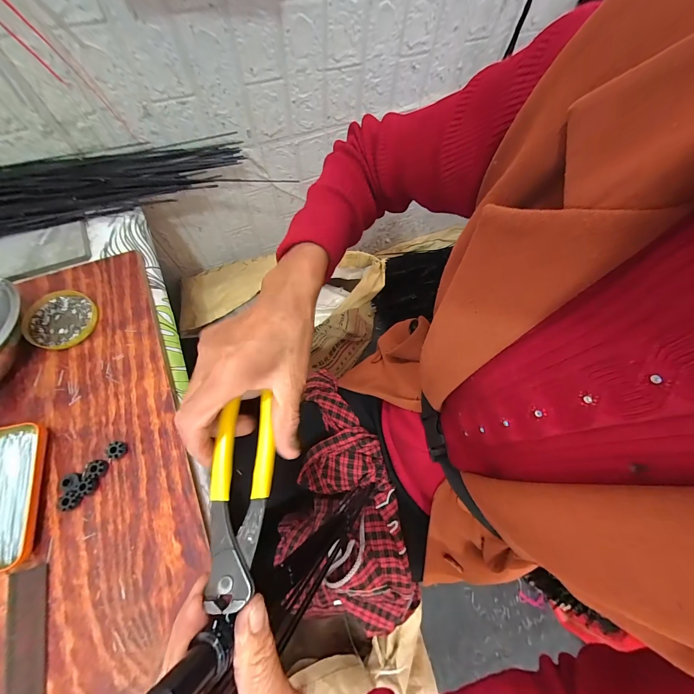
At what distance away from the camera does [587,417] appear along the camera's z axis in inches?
6.27

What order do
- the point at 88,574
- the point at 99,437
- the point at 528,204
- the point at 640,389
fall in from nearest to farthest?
the point at 640,389
the point at 528,204
the point at 88,574
the point at 99,437

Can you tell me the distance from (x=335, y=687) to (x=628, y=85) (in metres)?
0.831

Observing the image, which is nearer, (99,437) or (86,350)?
(99,437)

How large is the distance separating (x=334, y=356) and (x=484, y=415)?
2.864 ft

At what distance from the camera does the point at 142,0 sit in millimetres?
405

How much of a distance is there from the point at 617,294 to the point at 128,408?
0.473 metres

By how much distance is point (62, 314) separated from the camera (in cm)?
41.0

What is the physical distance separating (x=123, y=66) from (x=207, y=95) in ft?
0.386

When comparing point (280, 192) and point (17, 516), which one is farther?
point (280, 192)

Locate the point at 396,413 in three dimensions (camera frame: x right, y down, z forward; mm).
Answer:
(68, 91, 404)

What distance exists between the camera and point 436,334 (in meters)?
0.232

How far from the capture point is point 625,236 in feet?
0.415

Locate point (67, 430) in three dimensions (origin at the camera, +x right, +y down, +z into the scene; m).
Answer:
(-0.338, 0.101, 0.356)

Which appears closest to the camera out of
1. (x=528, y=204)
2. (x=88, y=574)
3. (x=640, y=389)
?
(x=640, y=389)

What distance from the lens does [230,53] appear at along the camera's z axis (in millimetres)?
480

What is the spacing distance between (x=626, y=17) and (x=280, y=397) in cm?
27.1

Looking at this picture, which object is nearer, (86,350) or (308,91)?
(86,350)

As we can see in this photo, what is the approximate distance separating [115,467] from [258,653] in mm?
280

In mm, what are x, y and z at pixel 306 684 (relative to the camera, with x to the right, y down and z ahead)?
(-71, 589, 514)

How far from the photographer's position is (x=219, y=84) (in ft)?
1.665

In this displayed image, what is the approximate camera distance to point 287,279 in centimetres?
23.5

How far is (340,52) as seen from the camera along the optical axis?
1.706 feet
